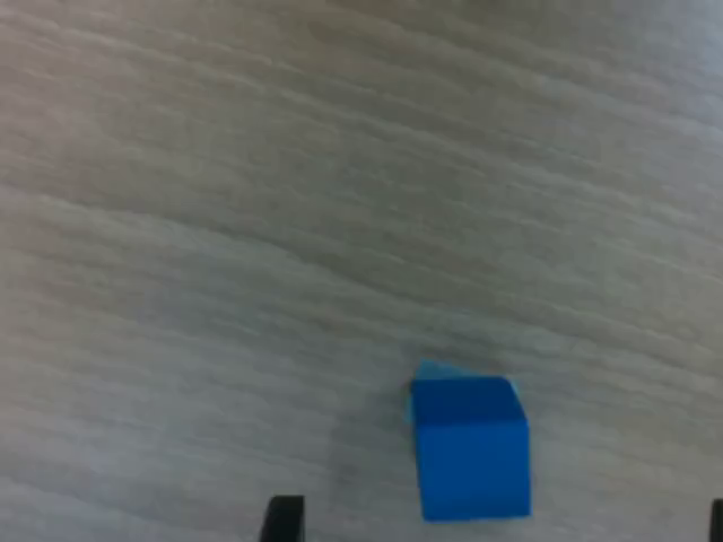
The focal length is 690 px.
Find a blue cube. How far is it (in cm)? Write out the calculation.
Position in the image: (470, 422)
Endpoints: (468, 378), (476, 519)
Size in pixels = sqrt((476 - 468)^2 + (519 - 378)^2) = 141 px
Actual size: about 3.5 cm
Depth = focal length * actual size / size in pixels = 690 * 3.5 / 141 = 17.1 cm
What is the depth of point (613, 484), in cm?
19.1
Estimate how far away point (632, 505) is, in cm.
19.2
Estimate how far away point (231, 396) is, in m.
0.185
